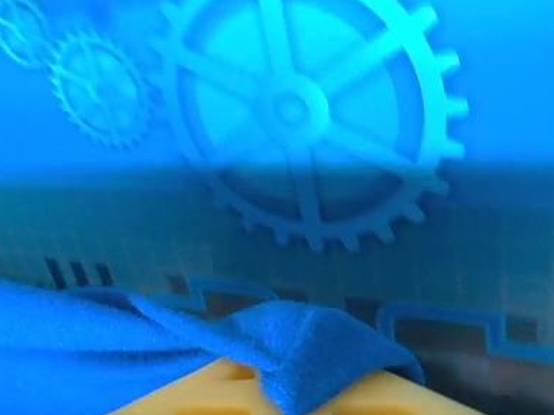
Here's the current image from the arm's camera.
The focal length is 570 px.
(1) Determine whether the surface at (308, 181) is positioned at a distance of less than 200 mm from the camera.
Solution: No.
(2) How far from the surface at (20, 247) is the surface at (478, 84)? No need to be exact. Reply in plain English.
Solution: The distance is about 612 mm.
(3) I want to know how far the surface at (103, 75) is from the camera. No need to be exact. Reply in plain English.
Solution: Close to 543 mm.
